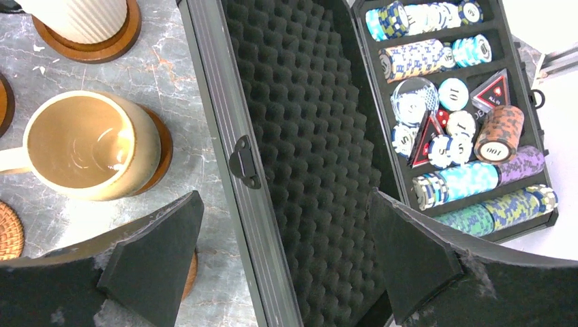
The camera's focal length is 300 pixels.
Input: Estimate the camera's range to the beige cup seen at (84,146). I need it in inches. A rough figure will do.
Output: 12 in
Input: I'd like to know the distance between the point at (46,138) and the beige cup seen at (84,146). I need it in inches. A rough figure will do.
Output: 2 in
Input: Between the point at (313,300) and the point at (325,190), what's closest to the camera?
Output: The point at (313,300)
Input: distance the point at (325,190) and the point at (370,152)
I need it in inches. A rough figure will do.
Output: 4 in
